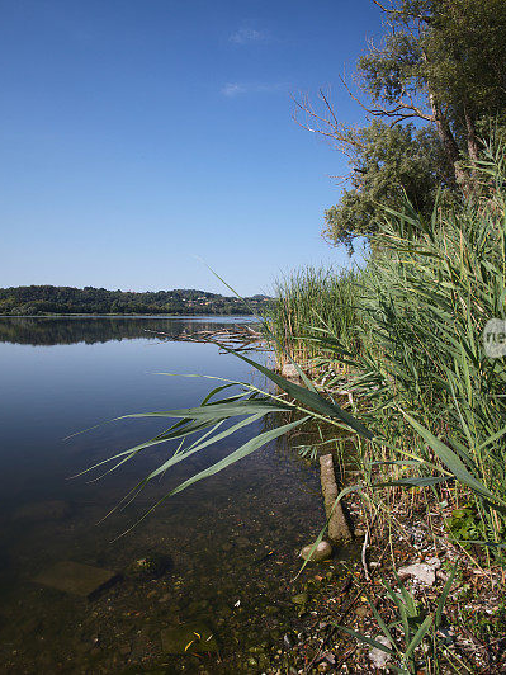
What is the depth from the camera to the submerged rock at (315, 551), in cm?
270.5
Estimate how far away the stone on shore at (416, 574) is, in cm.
227.9
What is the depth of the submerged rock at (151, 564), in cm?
278.9
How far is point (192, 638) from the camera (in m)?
2.146
